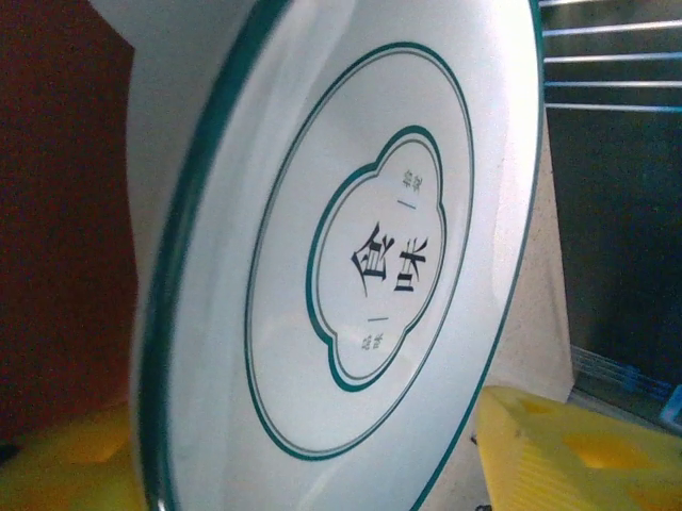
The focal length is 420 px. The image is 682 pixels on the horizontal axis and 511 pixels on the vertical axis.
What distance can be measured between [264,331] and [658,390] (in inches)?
28.83

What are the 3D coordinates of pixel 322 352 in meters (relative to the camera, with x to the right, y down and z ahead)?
(-0.007, 0.036, 0.151)

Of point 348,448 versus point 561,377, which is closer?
point 348,448

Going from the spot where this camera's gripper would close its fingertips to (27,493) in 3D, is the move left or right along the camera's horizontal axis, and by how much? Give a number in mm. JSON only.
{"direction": "left", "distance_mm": 46}

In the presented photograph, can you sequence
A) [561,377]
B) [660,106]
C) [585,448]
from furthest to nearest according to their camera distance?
1. [561,377]
2. [660,106]
3. [585,448]

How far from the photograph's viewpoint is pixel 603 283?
17.52 inches

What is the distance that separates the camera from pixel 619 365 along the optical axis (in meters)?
0.620

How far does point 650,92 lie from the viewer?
239mm

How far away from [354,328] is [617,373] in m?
0.672

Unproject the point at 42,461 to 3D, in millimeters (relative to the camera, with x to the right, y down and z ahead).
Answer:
(-44, 30, 61)

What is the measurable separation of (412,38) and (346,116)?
35 mm

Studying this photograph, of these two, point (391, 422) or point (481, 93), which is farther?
point (391, 422)

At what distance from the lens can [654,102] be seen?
9.56 inches

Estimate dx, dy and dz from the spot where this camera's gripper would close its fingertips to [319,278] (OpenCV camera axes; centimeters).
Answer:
(-0.9, -2.6, 4.7)

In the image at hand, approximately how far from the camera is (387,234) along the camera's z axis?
0.529 feet

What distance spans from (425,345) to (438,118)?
10.9cm

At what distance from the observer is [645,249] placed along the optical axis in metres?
0.360

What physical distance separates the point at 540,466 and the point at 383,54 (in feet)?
0.376

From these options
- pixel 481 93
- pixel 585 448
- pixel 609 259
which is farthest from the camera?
pixel 609 259

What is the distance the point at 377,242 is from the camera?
6.23 inches

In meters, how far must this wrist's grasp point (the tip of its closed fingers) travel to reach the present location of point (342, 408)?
0.082

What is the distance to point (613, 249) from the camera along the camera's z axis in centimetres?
38.5

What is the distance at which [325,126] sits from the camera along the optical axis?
12.0 cm

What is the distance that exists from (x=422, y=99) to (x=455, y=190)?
50mm

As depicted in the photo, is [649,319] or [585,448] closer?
[585,448]

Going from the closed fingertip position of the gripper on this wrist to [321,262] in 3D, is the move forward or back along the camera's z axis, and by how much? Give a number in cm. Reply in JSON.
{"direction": "forward", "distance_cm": 4.6}

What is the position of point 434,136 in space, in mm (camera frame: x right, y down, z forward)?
(36, -46, 162)
